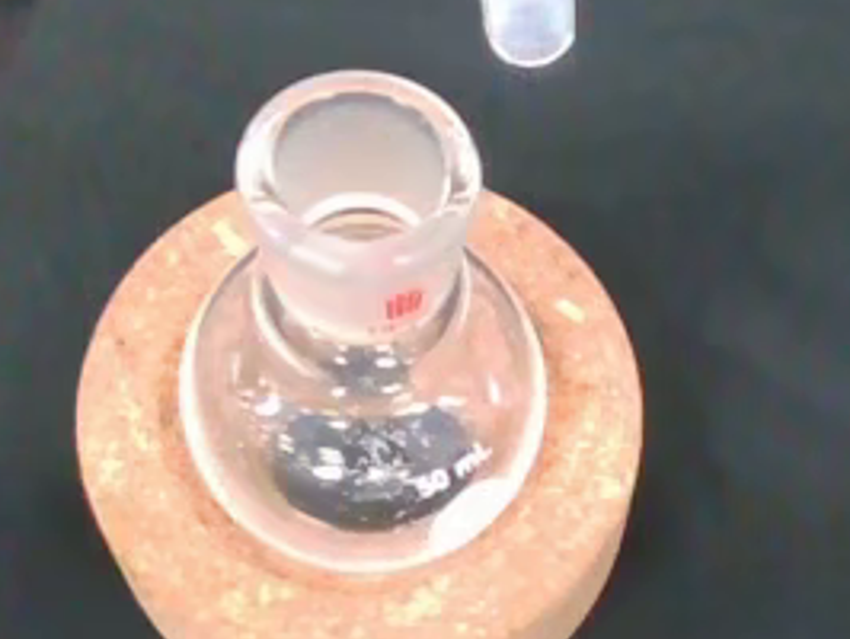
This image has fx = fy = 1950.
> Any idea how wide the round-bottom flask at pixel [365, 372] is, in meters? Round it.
0.05 meters.
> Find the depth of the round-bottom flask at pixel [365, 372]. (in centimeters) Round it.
24 centimeters.
